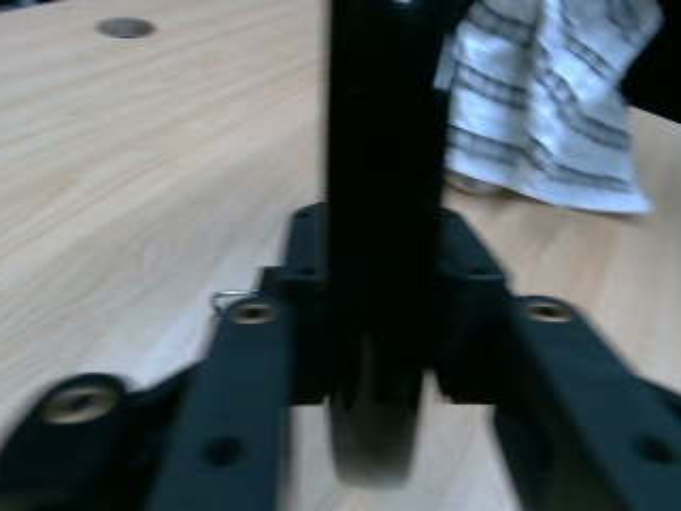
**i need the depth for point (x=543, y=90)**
Roughly 290 mm.

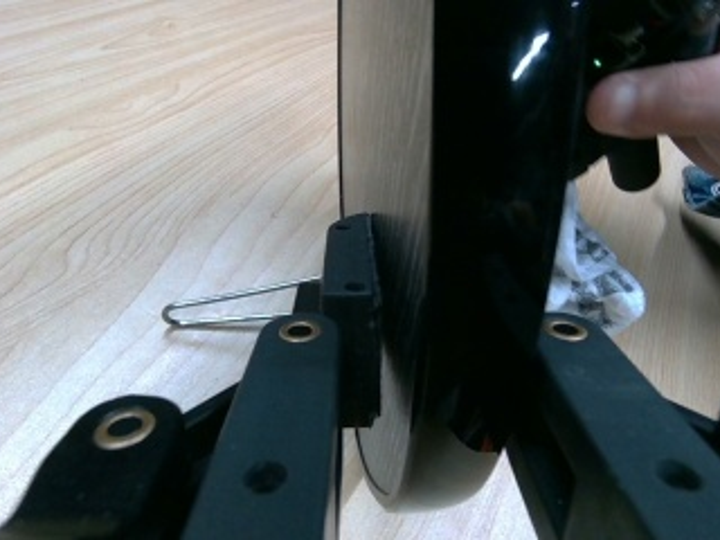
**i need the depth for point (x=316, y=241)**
Roughly 244 mm.

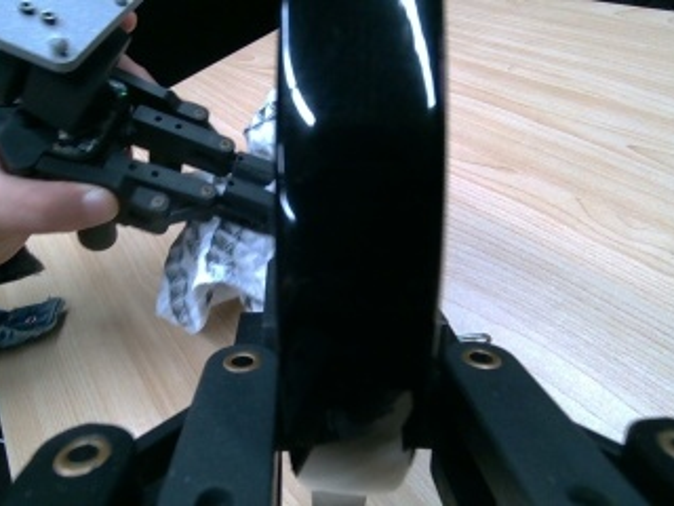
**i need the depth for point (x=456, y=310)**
Roughly 256 mm.

